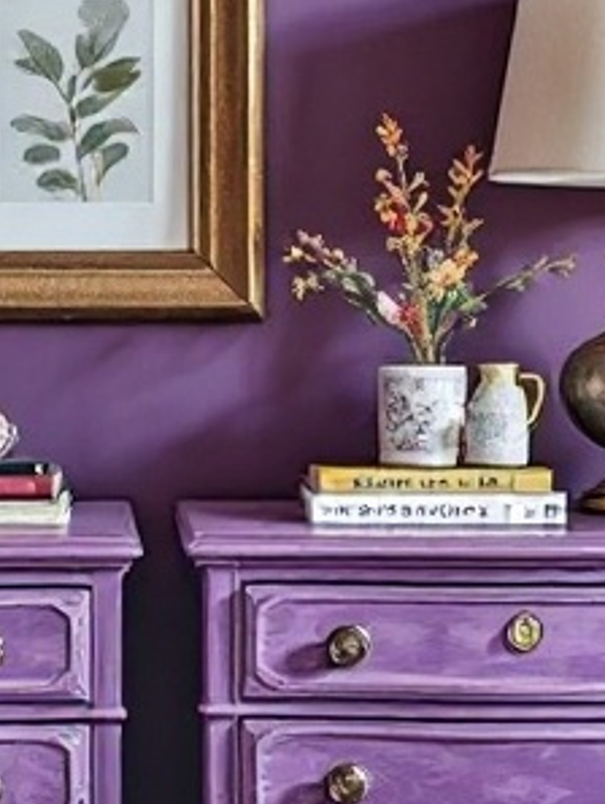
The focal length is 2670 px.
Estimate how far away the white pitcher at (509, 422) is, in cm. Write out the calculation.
Endpoints: (504, 363), (504, 469)
Real span ~ 12.6 cm
Span in pixels = 469 - 363 = 106 px
Distance from the camera = focal length * real span / span in pixels = 2670 * 12.6 / 106 = 317.4 cm
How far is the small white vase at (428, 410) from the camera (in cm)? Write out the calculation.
Endpoints: (422, 364), (422, 468)
Real span ~ 12.4 cm
Span in pixels = 468 - 364 = 104 px
Distance from the camera = focal length * real span / span in pixels = 2670 * 12.4 / 104 = 318.3 cm
